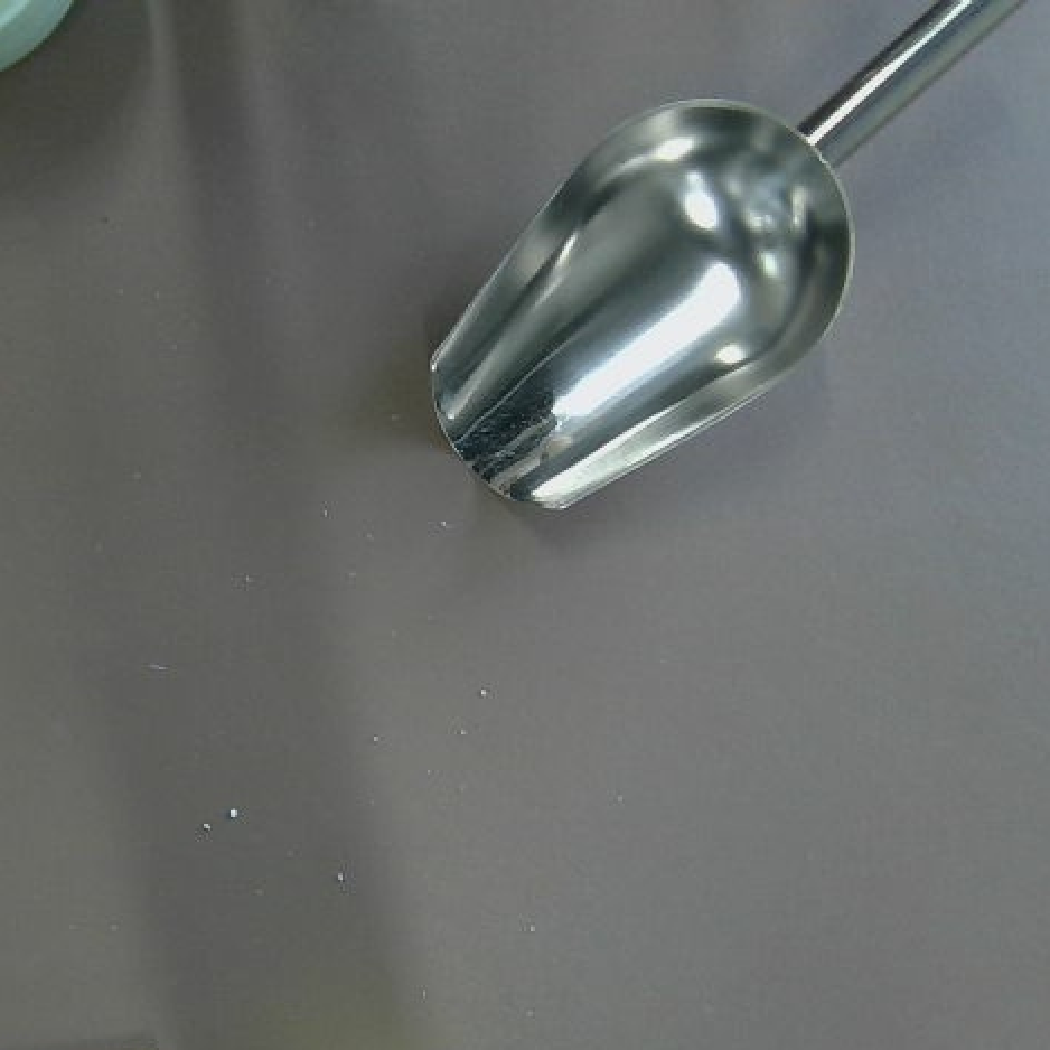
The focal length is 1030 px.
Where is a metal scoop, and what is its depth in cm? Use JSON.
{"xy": [650, 294], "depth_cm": 34.5}
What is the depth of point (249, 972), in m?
0.38
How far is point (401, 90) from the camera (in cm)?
37.8
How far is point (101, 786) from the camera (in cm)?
38.4
